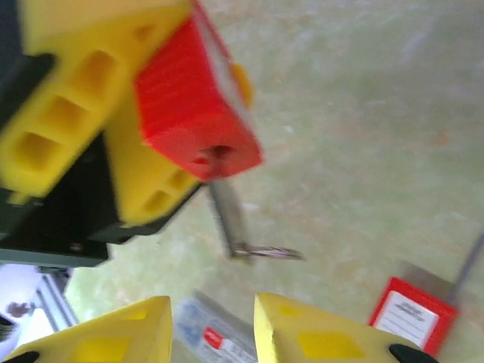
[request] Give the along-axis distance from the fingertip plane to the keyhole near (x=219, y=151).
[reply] Around 1.6 centimeters.
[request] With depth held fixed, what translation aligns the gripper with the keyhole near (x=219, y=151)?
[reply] Right by 0.2 centimeters, up by 3.9 centimeters.
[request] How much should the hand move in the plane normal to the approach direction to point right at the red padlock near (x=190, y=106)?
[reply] Left by 0.5 centimeters, up by 5.3 centimeters.
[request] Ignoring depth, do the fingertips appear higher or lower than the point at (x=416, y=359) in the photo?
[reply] Higher.
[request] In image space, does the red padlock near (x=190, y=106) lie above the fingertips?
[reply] Yes.
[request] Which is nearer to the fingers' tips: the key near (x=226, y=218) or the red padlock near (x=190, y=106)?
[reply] The key.
